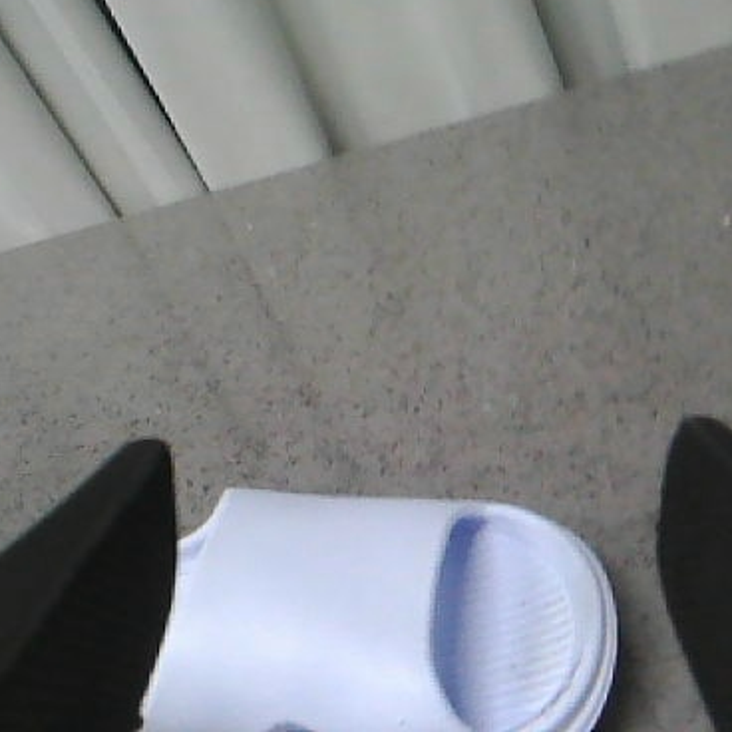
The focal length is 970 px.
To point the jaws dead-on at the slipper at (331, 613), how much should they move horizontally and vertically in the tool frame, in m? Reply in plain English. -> The sideways and vertical offset from the gripper's axis to the slipper at (331, 613) is 0.025 meters left and 0.133 meters down.
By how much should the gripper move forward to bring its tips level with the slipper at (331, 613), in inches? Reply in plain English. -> The along-axis distance from the fingertips to the slipper at (331, 613) works out to 5.1 inches.
